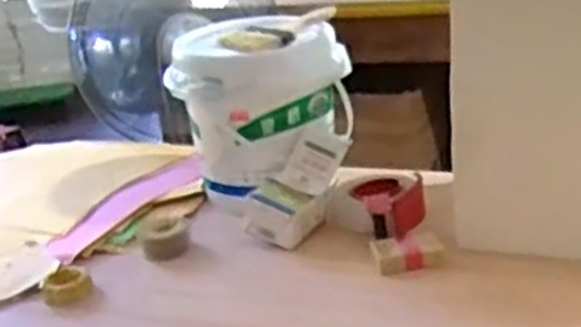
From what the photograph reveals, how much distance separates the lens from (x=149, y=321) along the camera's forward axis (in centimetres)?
104.2

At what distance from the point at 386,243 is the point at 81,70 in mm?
1896

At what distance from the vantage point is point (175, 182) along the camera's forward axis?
1442 mm

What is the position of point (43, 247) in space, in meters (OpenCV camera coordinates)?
(-0.365, 0.124, 1.251)

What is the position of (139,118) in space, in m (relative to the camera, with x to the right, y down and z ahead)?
(-0.505, -0.151, 2.848)

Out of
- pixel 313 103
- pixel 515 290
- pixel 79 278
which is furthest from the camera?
pixel 313 103

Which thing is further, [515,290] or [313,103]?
[313,103]

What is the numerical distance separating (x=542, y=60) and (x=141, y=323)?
23.12 inches

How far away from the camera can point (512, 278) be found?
41.19 inches

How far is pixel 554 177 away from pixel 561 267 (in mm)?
114

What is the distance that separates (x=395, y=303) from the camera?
1029mm

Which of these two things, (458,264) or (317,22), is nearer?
(458,264)

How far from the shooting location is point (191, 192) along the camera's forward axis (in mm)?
1404

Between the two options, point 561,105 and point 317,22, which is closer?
point 561,105

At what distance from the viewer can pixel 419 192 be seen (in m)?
1.226

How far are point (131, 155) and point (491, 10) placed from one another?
754 millimetres

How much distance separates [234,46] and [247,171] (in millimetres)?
193

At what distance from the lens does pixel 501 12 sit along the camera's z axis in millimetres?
1024

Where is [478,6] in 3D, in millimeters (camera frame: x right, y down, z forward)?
(226, -189, 1023)

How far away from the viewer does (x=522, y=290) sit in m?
1.024

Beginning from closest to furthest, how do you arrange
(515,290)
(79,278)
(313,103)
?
(515,290)
(79,278)
(313,103)

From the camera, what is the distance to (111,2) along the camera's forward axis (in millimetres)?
1916

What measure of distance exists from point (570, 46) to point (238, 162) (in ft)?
1.701
